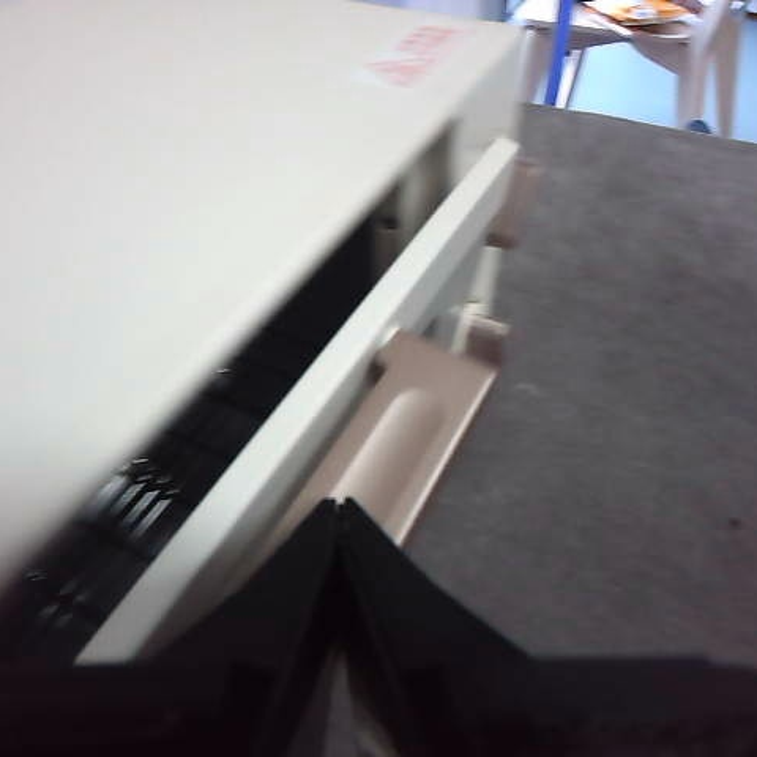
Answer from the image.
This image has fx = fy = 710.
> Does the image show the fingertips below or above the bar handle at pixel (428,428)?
Below.
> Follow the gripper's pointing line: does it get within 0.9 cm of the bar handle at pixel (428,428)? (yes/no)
No
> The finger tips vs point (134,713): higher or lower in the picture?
Higher.
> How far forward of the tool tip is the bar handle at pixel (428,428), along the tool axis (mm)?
Approx. 32 mm.
